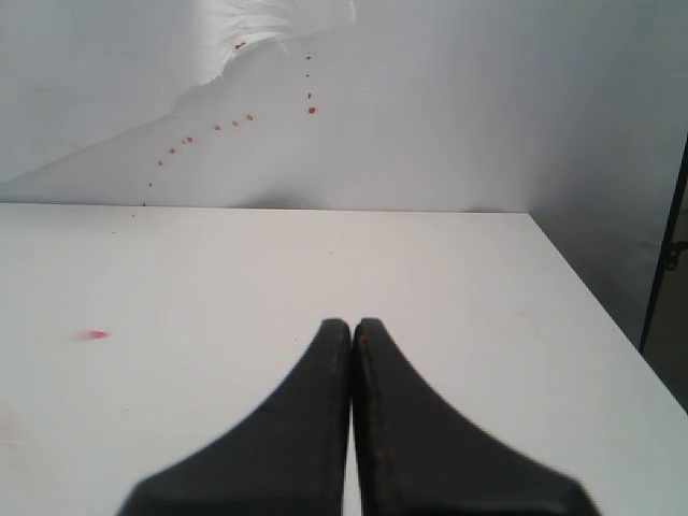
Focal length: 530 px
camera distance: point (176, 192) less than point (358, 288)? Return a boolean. False
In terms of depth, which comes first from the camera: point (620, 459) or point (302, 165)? Point (620, 459)
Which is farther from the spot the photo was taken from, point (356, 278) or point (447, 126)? Point (447, 126)
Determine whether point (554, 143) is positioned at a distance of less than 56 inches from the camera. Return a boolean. True
